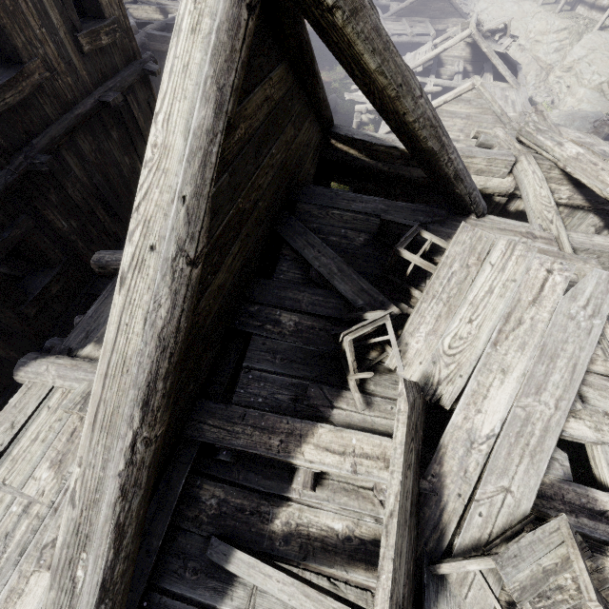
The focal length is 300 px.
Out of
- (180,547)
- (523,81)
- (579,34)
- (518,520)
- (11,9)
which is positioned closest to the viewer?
(518,520)

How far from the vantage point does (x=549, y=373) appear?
2633 millimetres

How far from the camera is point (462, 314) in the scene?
9.91 ft

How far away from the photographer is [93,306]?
14.4ft

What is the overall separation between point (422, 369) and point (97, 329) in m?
4.08

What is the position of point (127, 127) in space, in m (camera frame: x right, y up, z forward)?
(-4.27, 4.27, 7.37)

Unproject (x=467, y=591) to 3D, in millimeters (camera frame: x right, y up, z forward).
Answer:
(1255, -2206, 2342)

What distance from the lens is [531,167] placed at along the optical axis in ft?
19.5

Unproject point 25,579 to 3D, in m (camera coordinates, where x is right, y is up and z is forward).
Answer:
(-2.28, -2.25, 2.49)

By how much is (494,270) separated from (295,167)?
325 cm

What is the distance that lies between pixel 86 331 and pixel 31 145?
388 centimetres

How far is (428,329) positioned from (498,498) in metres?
1.49

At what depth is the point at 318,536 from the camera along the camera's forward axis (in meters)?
2.63

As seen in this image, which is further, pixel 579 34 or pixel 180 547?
pixel 579 34

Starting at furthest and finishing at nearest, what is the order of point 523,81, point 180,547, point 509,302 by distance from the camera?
1. point 523,81
2. point 509,302
3. point 180,547

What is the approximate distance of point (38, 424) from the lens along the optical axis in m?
3.33

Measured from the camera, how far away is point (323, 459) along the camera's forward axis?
274 centimetres

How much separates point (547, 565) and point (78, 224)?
8.66 meters

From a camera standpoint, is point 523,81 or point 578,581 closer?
point 578,581

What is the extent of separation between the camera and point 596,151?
6.57m

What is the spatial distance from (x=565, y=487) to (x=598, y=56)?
4259 centimetres

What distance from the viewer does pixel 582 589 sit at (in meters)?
1.80

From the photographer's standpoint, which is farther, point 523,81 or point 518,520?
point 523,81
